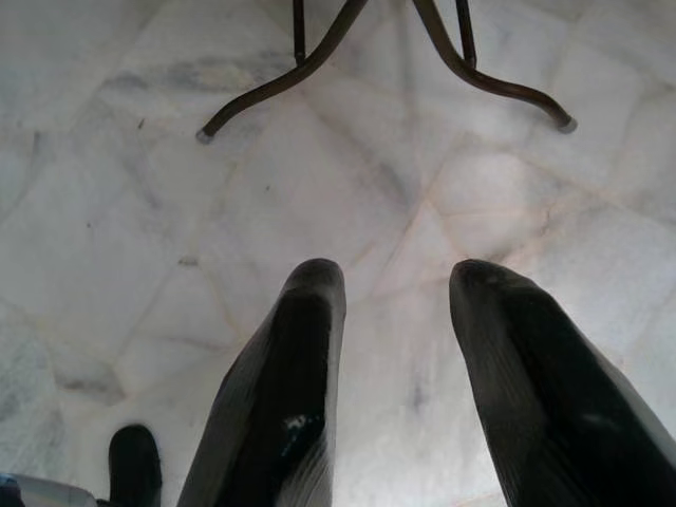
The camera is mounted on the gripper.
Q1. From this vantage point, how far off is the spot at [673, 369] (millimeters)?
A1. 639 mm

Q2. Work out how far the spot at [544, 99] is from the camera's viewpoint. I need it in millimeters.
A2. 663 mm

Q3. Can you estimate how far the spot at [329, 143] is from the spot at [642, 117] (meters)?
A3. 0.563 m

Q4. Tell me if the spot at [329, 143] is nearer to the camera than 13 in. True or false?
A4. False

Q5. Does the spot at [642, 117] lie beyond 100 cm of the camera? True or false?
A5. False

